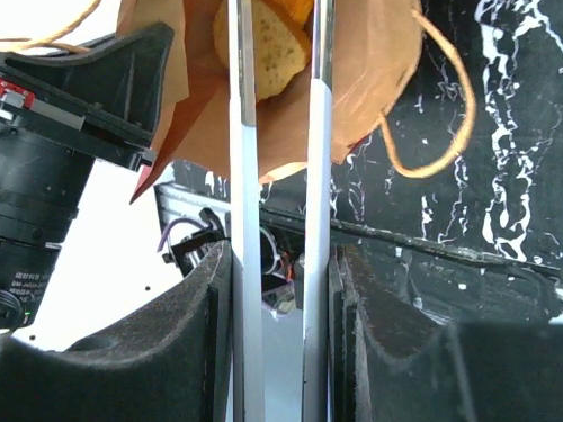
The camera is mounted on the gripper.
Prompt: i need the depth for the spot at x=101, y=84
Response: approximately 293 millimetres

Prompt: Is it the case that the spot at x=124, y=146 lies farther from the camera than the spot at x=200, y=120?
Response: no

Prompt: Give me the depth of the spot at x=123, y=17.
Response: approximately 305 millimetres

